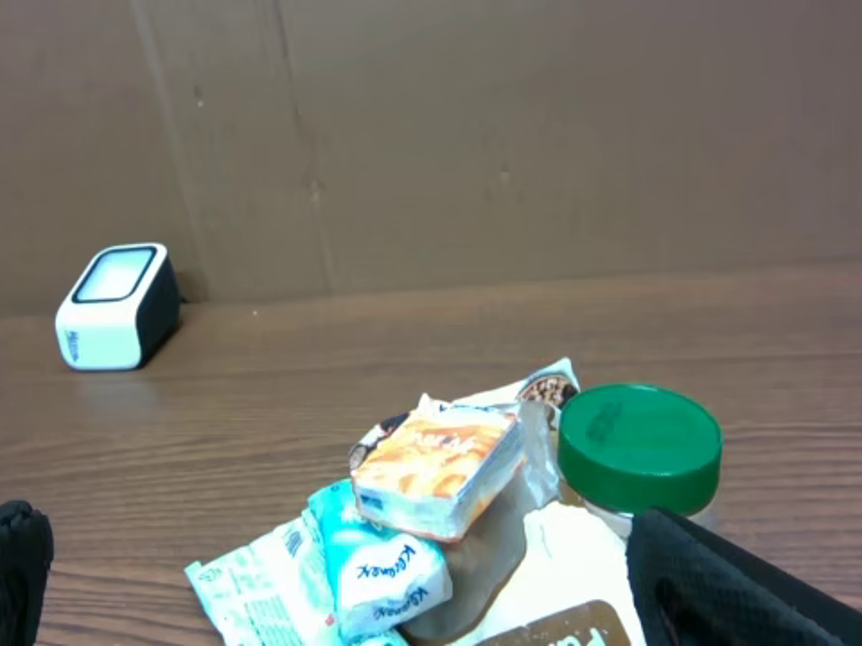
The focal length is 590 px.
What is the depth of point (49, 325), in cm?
70.3
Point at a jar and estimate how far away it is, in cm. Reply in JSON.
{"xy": [640, 436], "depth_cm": 24.6}
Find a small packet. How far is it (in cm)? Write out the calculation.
Position in the image: (388, 580)
Endpoints: (327, 565), (430, 540)
Apparent size = sqrt((430 - 327)^2 + (565 - 540)^2) = 106 px
True size ≈ 4.5 cm
Depth = focal length * true size / apparent size = 590 * 4.5 / 106 = 25.0 cm
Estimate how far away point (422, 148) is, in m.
0.57
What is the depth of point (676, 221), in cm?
55.2
